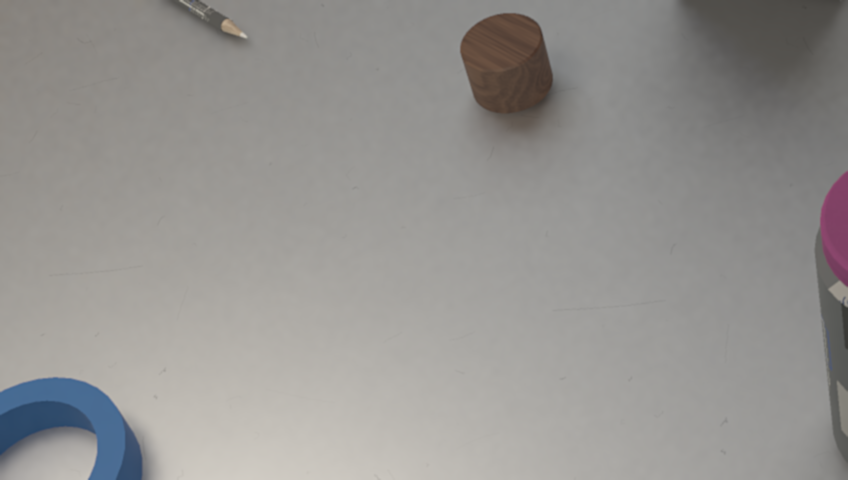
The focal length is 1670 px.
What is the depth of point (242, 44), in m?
1.034
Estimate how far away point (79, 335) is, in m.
0.909
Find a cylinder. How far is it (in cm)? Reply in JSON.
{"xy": [506, 62], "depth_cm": 91.5}
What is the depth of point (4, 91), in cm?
106.0
